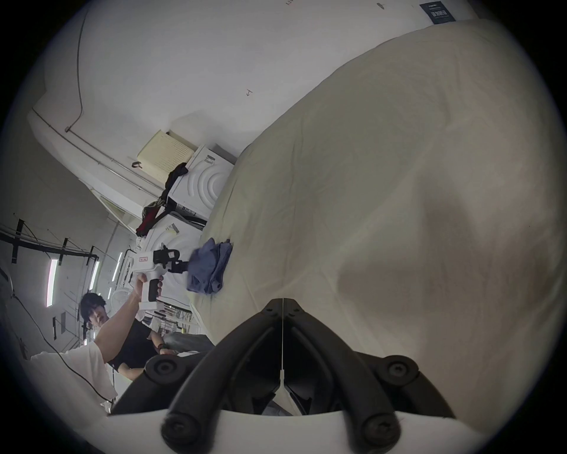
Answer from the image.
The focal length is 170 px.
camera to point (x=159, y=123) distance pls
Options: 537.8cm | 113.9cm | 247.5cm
113.9cm
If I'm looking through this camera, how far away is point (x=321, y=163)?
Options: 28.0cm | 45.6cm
28.0cm
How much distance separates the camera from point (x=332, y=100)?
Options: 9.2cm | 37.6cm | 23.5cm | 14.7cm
37.6cm
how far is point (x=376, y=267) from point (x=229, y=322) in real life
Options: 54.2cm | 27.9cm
27.9cm
